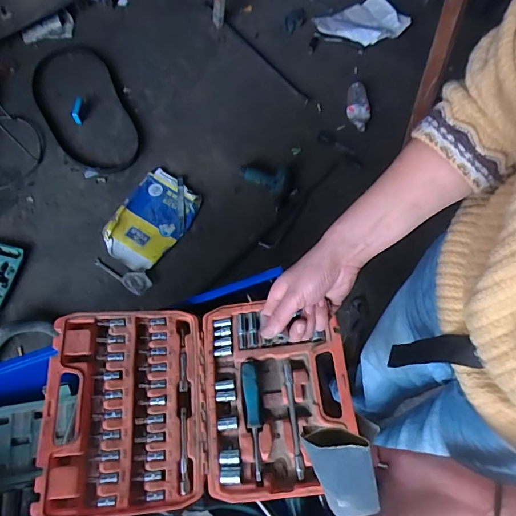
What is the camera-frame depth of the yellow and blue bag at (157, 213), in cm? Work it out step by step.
Edge pixels: (182, 181), (115, 259)
Physical size across the line of sight: about 35.8 cm
Size in pixels = sqrt((182 - 115)^2 + (259 - 181)^2) = 103 px
Focal length: about 410 px
Depth = focal length * physical size / size in pixels = 410 * 35.8 / 103 = 142.5 cm
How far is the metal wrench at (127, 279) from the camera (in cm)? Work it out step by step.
Edge pixels: (97, 258), (143, 294)
Physical size across the line of sight: about 18.8 cm
Size in pixels = sqrt((143 - 97)^2 + (294 - 258)^2) = 58 px
Depth = focal length * physical size / size in pixels = 410 * 18.8 / 58 = 132.9 cm
